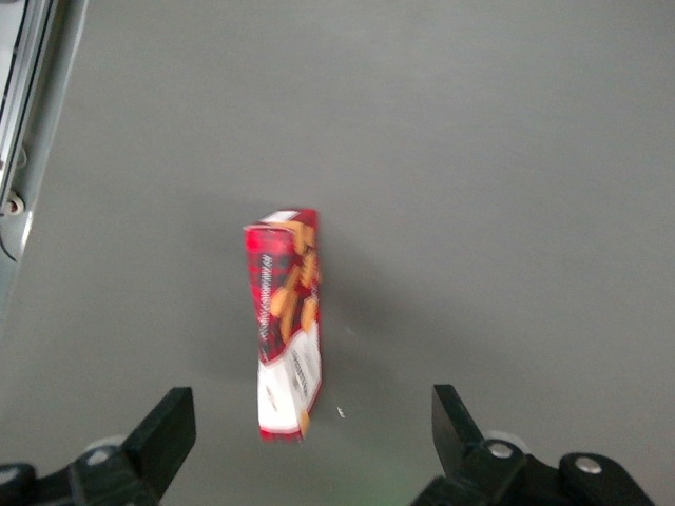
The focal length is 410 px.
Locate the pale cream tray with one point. No pale cream tray in view
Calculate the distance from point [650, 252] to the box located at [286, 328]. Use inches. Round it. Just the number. 15
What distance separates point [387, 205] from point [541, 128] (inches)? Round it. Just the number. 7
